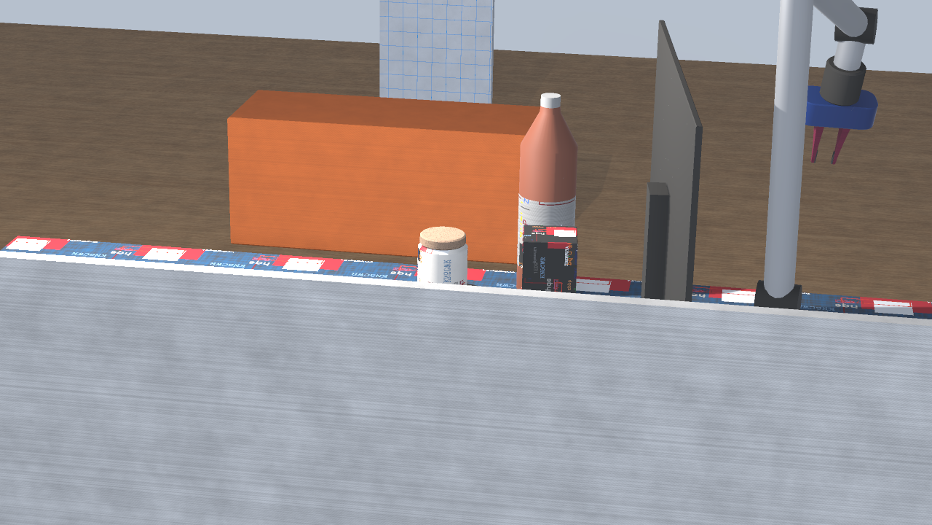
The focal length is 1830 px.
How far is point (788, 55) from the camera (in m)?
2.39
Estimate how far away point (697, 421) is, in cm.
206.7
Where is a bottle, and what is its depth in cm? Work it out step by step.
Pixel: (546, 173)
Opposite edges: (519, 190), (575, 192)
Size in the image = sqrt((575 - 519)^2 + (192 - 190)^2) = 56 px
Real size ≈ 8.6 cm
Depth = focal length * real size / size in the image = 1830 * 8.6 / 56 = 281.0 cm
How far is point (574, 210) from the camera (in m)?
2.83
